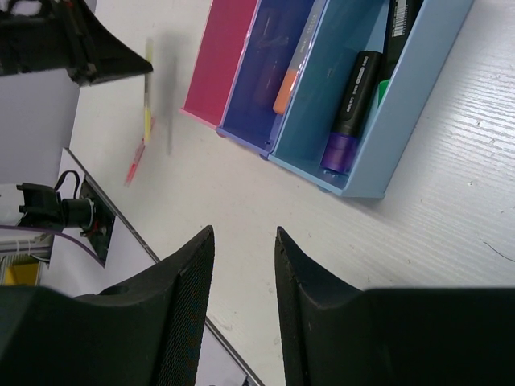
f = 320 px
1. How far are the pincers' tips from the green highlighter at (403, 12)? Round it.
roughly 0.22 m
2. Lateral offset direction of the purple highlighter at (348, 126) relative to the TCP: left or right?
The purple highlighter at (348, 126)? right.
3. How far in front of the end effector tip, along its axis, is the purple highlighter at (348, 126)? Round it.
Looks like 0.14 m.
